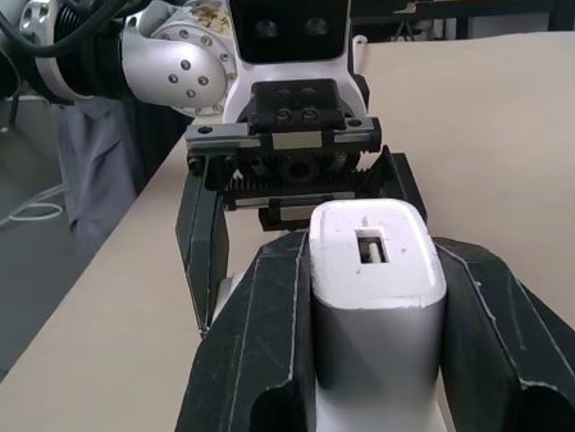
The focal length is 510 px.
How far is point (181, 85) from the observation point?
0.968 feet

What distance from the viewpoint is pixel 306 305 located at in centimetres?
7.1

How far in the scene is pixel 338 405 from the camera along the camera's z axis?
0.287 ft

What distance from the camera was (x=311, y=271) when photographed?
8.4 centimetres

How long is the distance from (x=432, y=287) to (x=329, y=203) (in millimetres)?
31

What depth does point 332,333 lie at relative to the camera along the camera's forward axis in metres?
0.08

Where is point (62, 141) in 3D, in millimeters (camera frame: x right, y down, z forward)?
(-414, -138, 961)

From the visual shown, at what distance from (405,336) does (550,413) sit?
24 mm

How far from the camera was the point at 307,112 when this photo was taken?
7.34 inches

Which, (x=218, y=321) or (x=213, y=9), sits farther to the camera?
(x=213, y=9)

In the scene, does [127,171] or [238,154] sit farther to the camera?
[127,171]

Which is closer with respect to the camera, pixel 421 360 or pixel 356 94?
pixel 421 360

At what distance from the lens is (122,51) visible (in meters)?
0.29

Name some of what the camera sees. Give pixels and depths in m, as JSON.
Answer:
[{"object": "charger", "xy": [377, 304], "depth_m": 0.076}]

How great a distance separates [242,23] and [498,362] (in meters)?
0.15

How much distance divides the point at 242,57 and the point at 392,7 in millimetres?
60

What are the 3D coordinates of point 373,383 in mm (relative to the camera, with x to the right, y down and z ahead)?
(14, 28, 83)

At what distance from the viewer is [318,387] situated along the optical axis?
8.7 centimetres
